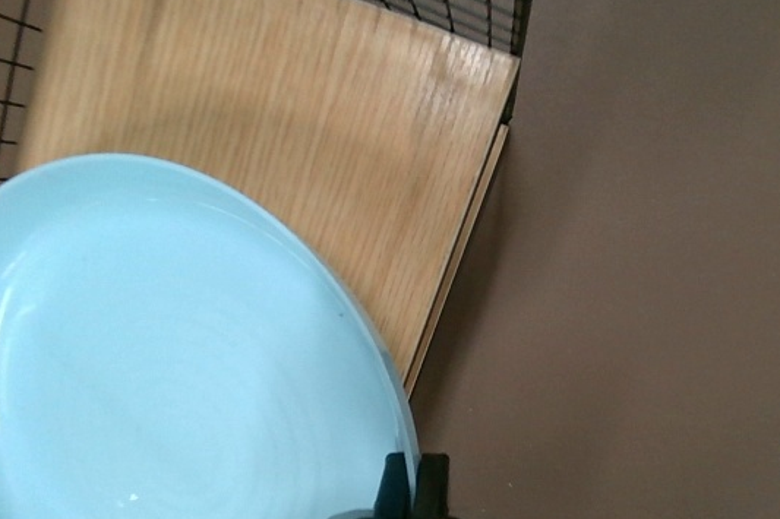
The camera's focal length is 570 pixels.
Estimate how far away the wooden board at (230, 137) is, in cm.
18.6
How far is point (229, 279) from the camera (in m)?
0.168
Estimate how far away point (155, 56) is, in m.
0.181
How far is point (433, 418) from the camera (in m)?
0.362
